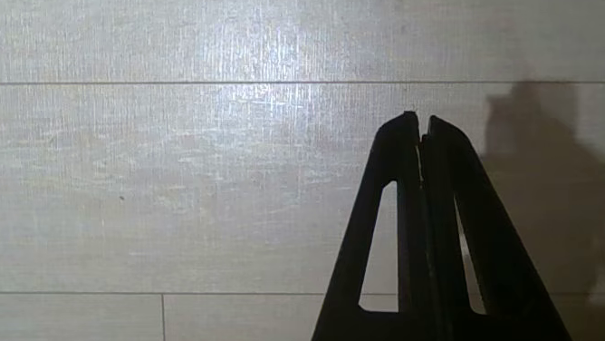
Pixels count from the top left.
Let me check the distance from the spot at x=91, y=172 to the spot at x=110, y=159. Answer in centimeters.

Best guess: 2.2 cm.

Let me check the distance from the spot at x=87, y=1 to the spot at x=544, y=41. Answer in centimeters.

Best guess: 40.9 cm.

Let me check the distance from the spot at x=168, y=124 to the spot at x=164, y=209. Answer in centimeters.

Best guess: 7.8 cm.

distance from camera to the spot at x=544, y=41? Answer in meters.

About 0.501 m from the camera.

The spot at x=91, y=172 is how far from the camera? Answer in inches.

22.2 in from the camera.

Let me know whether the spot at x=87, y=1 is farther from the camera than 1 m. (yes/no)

No

